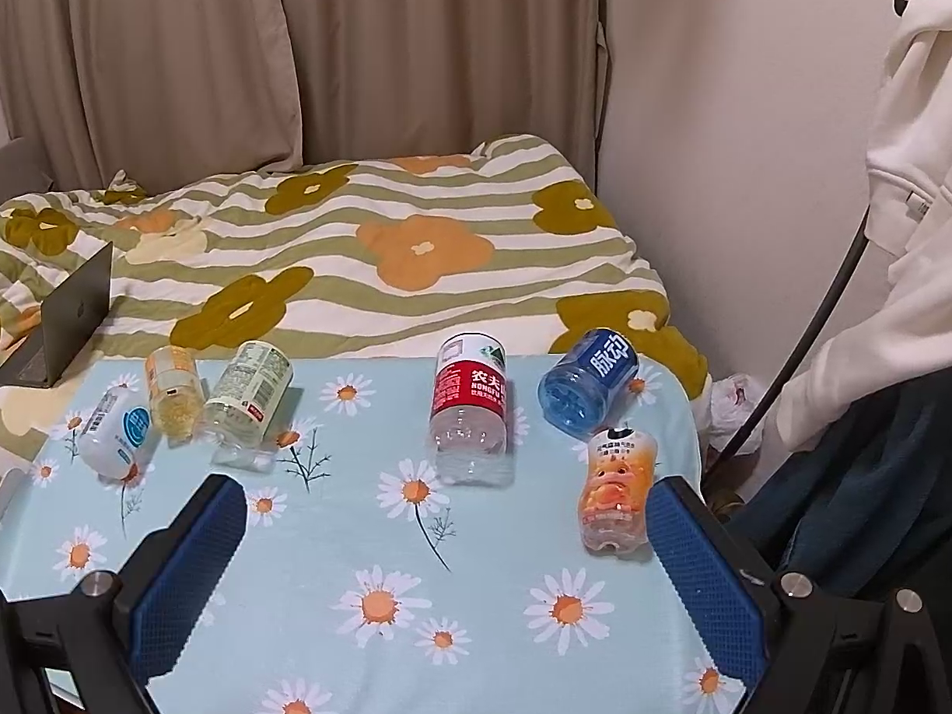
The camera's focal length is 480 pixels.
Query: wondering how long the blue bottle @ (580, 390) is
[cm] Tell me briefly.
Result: 10.1 cm, roughly.
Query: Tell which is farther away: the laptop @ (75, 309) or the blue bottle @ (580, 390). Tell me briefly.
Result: The laptop, I'd say.
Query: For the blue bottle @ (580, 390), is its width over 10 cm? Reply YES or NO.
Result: NO
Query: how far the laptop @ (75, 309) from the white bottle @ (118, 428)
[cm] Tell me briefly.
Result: Around 64.6 cm, point to point.
